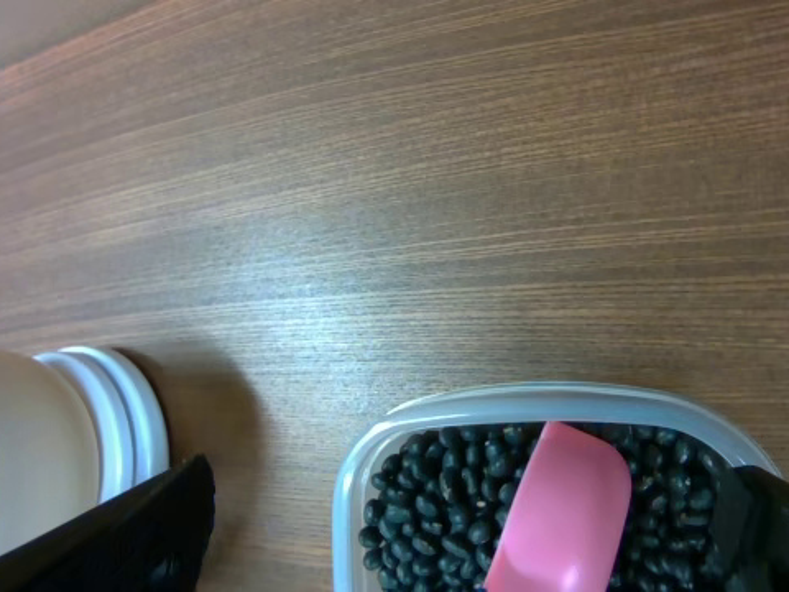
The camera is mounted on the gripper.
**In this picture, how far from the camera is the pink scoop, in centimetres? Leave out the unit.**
16.6

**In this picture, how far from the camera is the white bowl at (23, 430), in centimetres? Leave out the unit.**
26.4

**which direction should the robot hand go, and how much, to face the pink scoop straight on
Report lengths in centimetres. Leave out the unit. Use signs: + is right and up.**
[2.7, -6.7]

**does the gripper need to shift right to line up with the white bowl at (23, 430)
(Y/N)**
N.

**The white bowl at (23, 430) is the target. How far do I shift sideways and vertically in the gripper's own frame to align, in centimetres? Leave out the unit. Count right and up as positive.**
[-22.6, -10.0]

